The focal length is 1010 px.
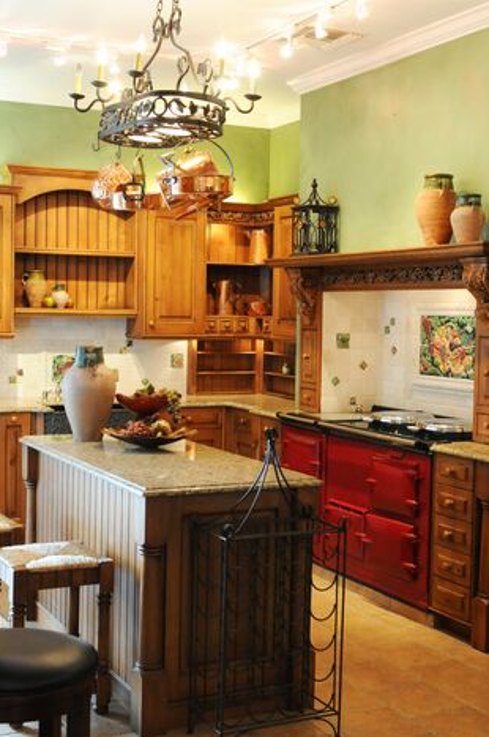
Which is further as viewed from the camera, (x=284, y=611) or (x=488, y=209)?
(x=488, y=209)

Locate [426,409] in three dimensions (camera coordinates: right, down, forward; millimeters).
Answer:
(1166, 262, 6503)

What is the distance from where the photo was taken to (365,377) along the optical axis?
690 cm

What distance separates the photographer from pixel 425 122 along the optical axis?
228 inches

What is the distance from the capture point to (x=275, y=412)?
696cm

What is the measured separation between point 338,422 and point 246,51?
2.36m

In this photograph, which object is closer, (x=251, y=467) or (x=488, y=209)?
(x=251, y=467)

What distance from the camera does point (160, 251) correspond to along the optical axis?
304 inches

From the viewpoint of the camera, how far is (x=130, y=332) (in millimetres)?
7844

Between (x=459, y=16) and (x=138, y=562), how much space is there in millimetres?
3383

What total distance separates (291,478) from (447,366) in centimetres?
247

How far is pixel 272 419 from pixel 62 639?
416 centimetres

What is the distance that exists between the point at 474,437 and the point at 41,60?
12.1ft

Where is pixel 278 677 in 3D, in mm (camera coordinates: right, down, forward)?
(138, 1257, 4145)

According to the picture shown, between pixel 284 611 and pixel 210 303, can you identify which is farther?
pixel 210 303

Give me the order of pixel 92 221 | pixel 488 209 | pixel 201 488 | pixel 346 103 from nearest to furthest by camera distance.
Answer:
pixel 201 488
pixel 488 209
pixel 346 103
pixel 92 221

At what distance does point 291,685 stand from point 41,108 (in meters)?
4.90

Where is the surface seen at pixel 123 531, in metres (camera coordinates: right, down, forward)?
(-0.49, 0.66, 4.14)

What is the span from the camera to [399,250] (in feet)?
18.6

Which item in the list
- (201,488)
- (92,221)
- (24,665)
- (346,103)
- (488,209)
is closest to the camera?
(24,665)

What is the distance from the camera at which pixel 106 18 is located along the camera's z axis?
558 cm

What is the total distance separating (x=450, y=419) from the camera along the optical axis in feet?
20.5

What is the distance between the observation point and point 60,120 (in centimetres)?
751
